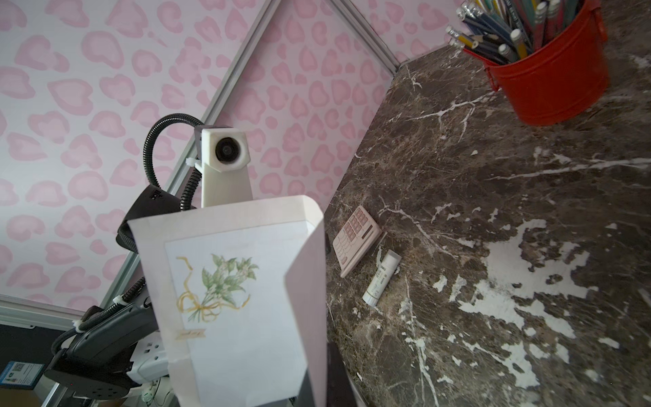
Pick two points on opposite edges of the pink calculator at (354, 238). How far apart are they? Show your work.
True span ≈ 11.8 cm
Edges: (338, 260), (371, 217)
Span in the image = √((371 − 338)² + (260 − 217)²) = 54 px
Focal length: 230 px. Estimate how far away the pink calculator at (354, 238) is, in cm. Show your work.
Depth = focal length × true span ÷ span in the image = 230 × 11.8 ÷ 54 = 50.3 cm
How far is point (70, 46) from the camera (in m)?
0.48
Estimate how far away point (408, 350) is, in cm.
33.4
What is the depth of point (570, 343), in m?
0.22
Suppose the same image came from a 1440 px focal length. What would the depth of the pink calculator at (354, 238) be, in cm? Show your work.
Depth = focal length × true span ÷ span in the image = 1440 × 11.8 ÷ 54 = 314.7 cm
